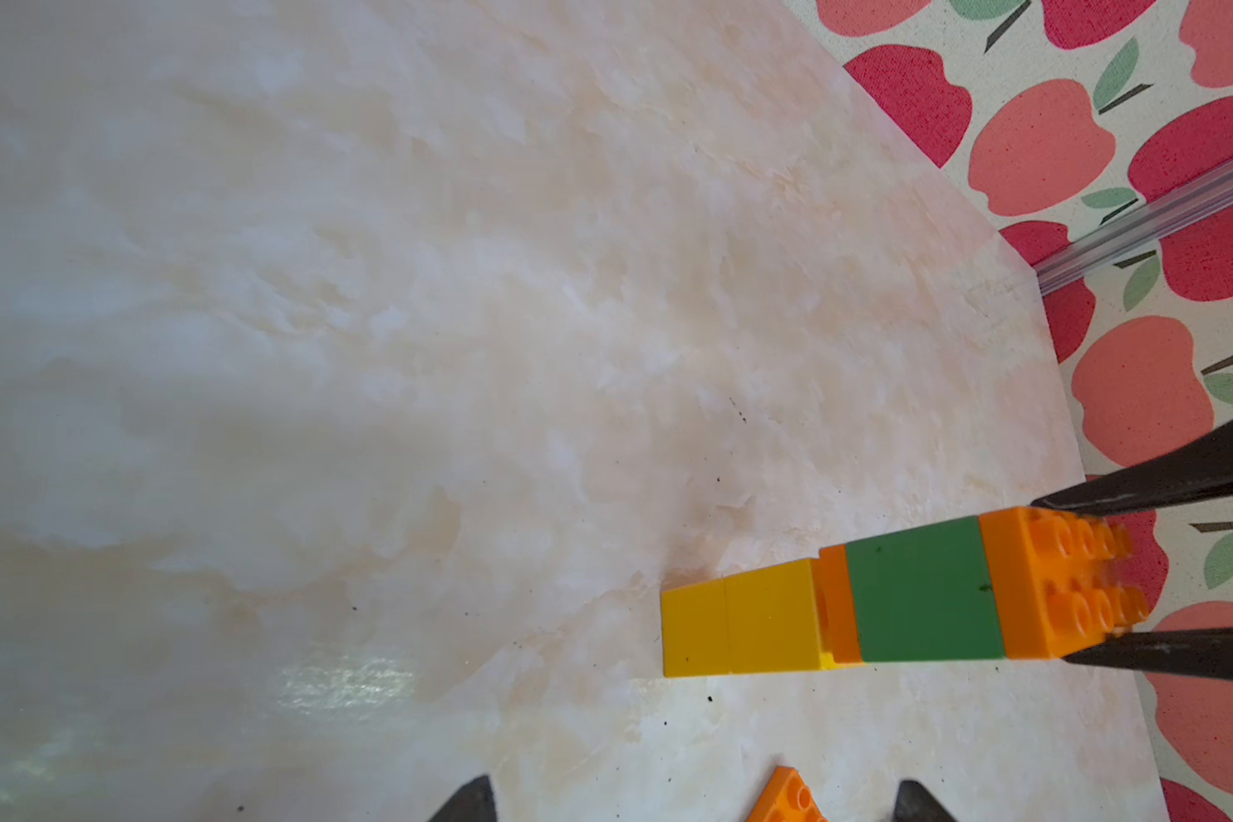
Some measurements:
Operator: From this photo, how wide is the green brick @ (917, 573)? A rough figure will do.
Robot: 4 cm.
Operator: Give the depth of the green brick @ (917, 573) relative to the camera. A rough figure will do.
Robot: 15 cm.
